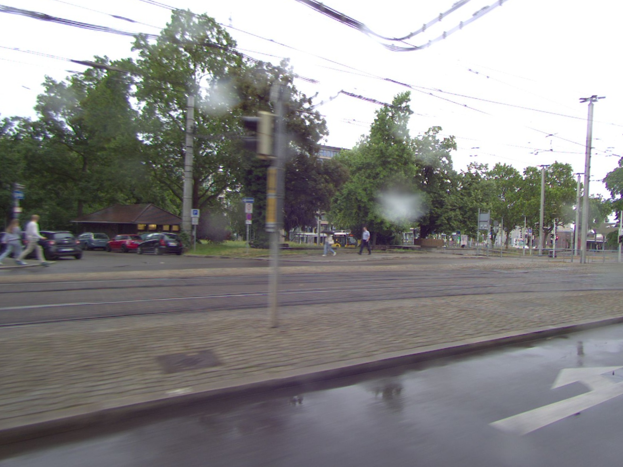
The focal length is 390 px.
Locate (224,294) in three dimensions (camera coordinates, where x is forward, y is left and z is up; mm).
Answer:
(7669, 1679, -1148)

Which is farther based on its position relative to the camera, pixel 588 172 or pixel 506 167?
pixel 506 167

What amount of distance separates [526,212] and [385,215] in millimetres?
40173

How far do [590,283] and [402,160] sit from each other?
24.0m

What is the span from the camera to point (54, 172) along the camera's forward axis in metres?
50.5

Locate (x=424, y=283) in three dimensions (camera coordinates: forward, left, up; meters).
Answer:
(10.26, -3.01, -1.29)

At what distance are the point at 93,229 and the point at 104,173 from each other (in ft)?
19.0

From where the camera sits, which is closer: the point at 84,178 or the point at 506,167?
the point at 84,178

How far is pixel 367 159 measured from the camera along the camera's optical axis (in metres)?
33.5

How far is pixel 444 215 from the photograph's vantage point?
4184 centimetres

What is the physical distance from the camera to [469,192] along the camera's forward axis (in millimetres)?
46565

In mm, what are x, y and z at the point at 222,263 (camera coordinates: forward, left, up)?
(13815, 3079, -1018)

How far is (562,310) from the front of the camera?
21.5 feet

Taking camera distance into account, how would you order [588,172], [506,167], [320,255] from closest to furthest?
[320,255]
[588,172]
[506,167]

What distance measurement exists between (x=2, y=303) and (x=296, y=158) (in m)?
22.2

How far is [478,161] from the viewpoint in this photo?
48.6m

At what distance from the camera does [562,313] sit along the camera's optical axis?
6.39 meters

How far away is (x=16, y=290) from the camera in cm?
758

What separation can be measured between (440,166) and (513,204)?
27.0m

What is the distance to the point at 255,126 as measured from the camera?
5432mm

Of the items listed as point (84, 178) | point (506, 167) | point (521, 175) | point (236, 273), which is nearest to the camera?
point (236, 273)

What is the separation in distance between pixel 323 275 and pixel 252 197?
1305 cm

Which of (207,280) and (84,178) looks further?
(84,178)
